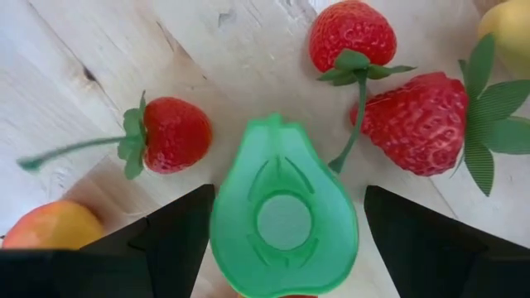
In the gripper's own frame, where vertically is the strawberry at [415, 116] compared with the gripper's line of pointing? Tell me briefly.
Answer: A correction of 4 centimetres up.
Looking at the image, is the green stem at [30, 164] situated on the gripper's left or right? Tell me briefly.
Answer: For the green stem at [30, 164], it's left.
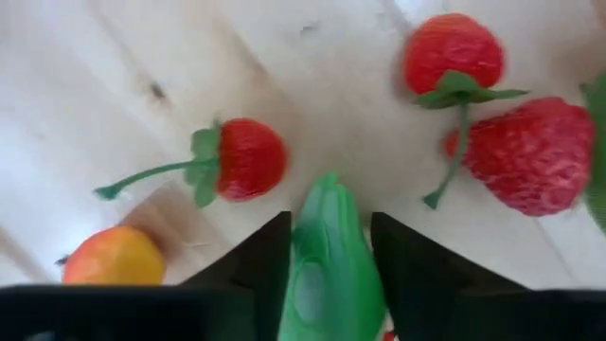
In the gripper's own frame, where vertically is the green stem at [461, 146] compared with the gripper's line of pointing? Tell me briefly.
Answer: A correction of 3 centimetres up.
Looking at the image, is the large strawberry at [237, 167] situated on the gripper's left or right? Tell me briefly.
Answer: For the large strawberry at [237, 167], it's left.
